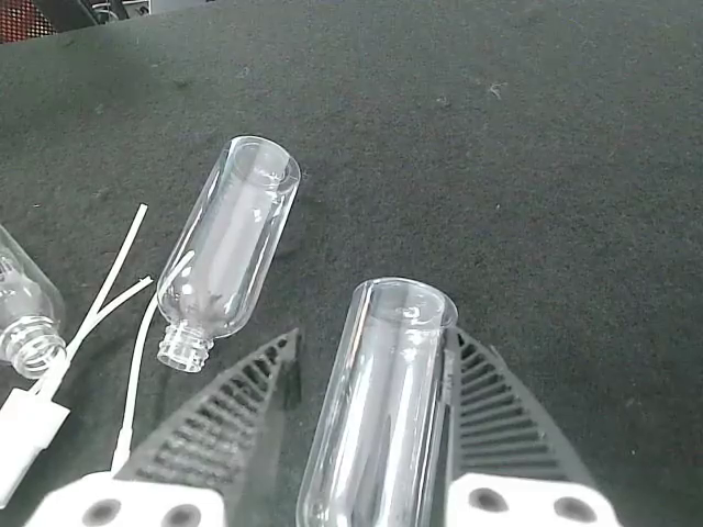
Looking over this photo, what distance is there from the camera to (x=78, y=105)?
1.059 feet

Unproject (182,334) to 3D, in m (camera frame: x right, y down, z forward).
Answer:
(-0.063, 0.030, 0.195)

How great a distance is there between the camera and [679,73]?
0.26m

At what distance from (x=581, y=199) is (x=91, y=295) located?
0.23 meters

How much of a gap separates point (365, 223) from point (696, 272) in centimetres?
13.9

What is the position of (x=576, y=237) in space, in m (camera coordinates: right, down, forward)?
(0.101, -0.009, 0.217)

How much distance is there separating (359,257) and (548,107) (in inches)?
5.15

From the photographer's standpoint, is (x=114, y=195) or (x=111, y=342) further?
(x=114, y=195)

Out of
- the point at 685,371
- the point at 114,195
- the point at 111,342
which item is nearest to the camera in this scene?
the point at 685,371

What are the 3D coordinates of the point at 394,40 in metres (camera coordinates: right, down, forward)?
(0.031, -0.135, 0.311)

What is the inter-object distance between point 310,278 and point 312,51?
6.63 inches

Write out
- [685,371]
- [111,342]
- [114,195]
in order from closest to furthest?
1. [685,371]
2. [111,342]
3. [114,195]

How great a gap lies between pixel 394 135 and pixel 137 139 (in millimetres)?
152

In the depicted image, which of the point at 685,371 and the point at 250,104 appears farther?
the point at 250,104

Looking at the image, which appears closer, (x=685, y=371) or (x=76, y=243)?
(x=685, y=371)

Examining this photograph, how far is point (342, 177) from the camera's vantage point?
0.839ft

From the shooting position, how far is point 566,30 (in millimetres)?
291

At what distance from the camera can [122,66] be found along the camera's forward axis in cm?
34.0

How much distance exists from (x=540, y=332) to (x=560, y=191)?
0.07 metres

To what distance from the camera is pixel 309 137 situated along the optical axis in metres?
0.28

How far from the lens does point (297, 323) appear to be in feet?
0.70

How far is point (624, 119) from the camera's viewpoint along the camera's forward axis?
0.817 ft

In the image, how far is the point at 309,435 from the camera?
0.19m
